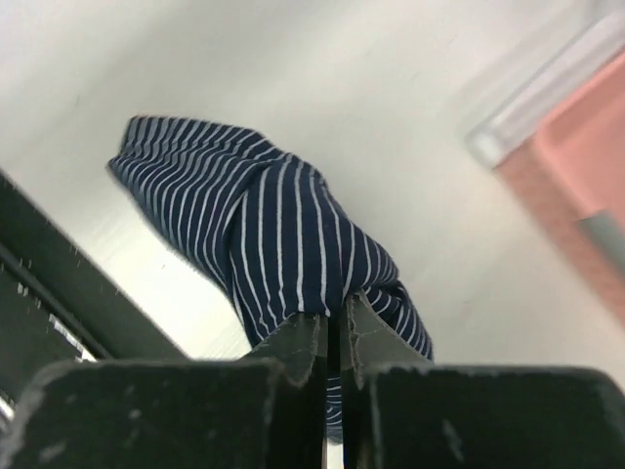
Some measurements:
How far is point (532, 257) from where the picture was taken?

Close to 31.9 centimetres.

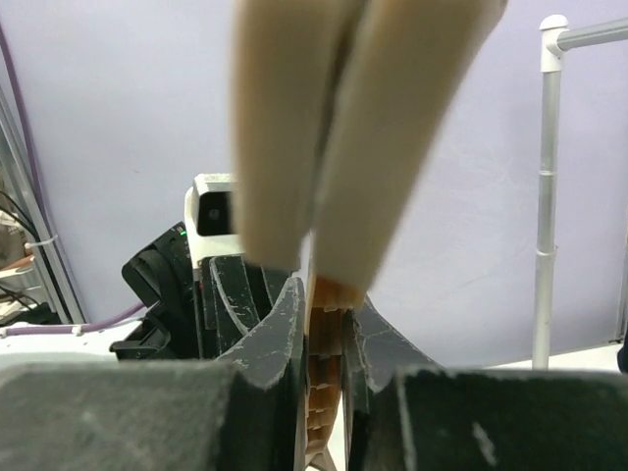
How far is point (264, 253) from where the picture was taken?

Close to 9.9 centimetres.

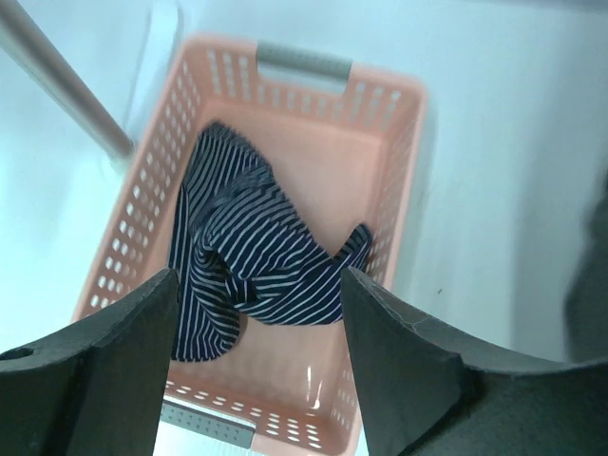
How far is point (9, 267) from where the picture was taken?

Close to 35.8 centimetres.

